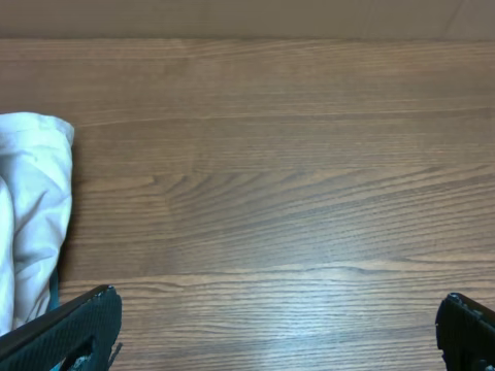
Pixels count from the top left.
- Left or right: where is the white garment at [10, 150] relative to the jaws? Answer in a sentence.
- Aligning the TCP with the white garment requires a shift to the left.
- Tell me whether the jaws would still fall short of the white garment once pushed 20 cm along their axis. True or false?
- true
